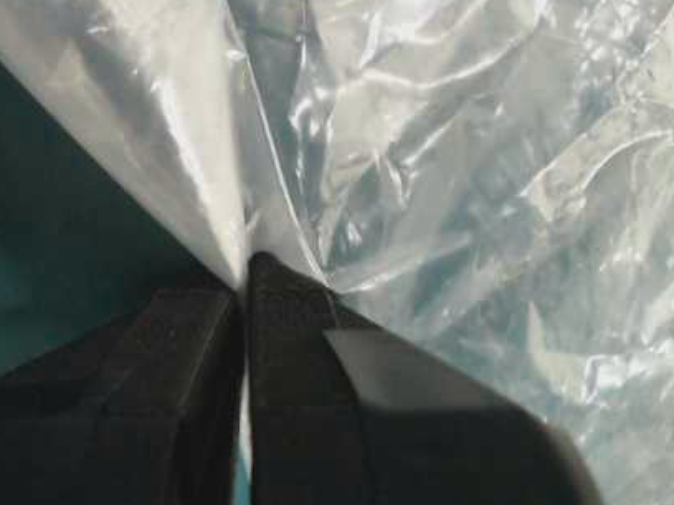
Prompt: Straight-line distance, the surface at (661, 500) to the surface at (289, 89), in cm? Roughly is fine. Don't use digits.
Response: Thirteen centimetres.

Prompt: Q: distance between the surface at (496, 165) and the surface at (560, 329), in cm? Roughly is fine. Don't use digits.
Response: Three centimetres.

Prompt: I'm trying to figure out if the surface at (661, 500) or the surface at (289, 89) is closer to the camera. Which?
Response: The surface at (289, 89).

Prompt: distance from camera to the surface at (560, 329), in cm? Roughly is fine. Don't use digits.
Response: Twenty centimetres.

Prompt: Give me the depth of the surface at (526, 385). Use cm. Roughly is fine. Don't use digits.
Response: Twenty centimetres.

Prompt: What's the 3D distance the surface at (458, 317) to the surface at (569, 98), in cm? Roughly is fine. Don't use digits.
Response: Five centimetres.

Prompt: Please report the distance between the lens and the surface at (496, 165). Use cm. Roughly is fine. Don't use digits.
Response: Nineteen centimetres.

